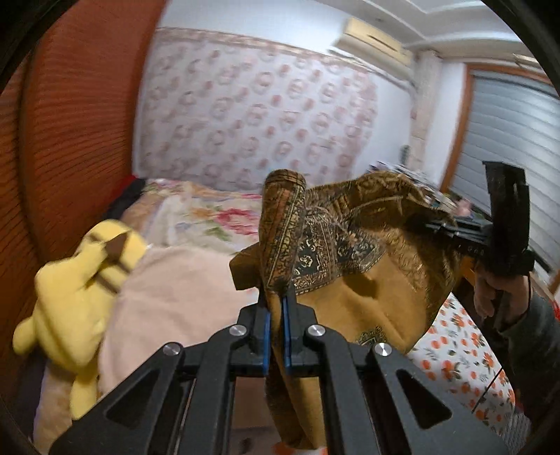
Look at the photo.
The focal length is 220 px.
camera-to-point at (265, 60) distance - 1.46 metres
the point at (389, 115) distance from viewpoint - 1.86 metres
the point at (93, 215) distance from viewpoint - 0.63 metres
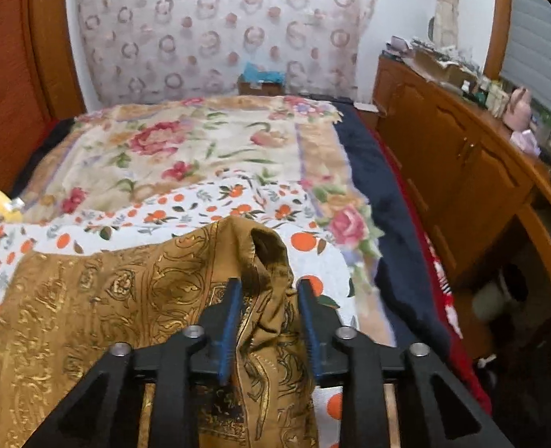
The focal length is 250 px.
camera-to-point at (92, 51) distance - 1.18 metres
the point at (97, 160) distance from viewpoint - 0.75 metres
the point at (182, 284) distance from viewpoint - 0.13 metres
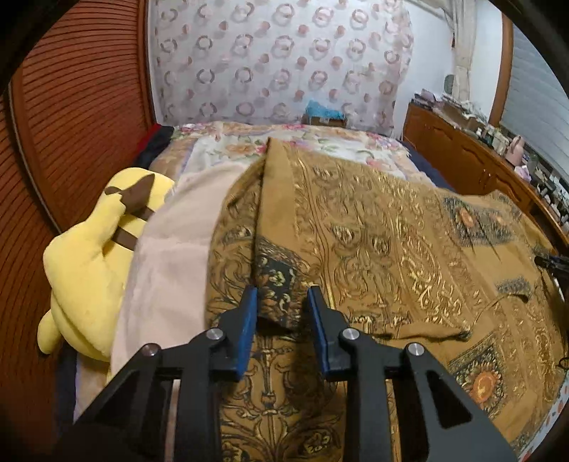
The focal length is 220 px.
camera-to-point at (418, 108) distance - 1.51 metres
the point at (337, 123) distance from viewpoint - 1.57 metres
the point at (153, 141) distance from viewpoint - 0.79 metres
